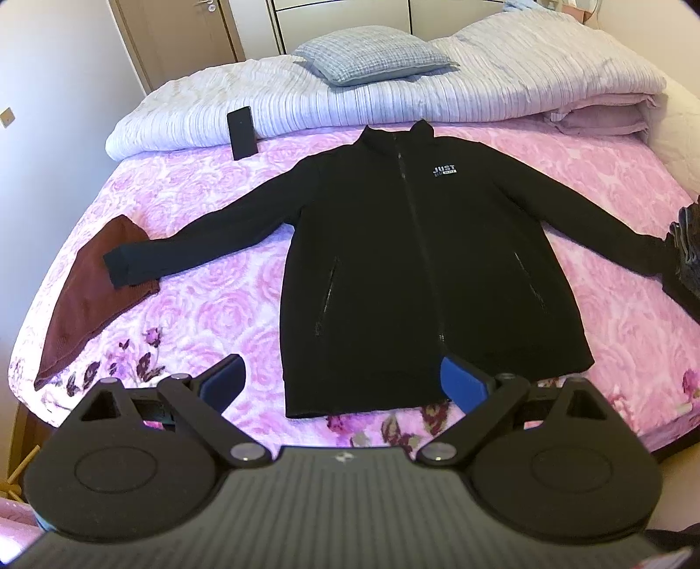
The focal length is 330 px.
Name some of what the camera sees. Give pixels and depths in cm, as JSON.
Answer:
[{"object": "maroon garment", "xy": [83, 298], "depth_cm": 53.2}, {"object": "black zip jacket", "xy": [416, 272], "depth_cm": 50.8}, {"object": "black phone", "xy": [242, 132], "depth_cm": 76.1}, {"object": "pink rose bedspread", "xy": [210, 307], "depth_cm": 52.6}]

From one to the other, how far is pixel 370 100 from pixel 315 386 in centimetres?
67.0

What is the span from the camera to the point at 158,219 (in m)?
0.70

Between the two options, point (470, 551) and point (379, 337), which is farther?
point (379, 337)

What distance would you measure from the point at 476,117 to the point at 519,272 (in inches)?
18.37

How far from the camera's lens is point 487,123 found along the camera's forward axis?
0.71 metres

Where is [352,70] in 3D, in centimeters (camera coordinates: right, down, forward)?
(0.6, -54.1, 67.1)

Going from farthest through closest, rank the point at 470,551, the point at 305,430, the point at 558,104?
1. the point at 558,104
2. the point at 305,430
3. the point at 470,551

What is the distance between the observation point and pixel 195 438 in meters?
0.07

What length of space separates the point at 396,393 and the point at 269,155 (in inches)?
26.14

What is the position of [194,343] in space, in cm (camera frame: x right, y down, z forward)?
(-25.5, 8.6, 48.9)

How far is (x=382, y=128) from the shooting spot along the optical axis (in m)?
0.76

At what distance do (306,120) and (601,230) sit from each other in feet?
2.42

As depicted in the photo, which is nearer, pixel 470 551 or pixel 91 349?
pixel 470 551

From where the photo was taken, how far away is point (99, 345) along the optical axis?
19.50 inches

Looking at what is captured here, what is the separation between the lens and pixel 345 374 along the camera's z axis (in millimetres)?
430

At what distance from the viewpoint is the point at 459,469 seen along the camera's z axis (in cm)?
6.1

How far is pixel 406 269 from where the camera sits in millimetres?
514
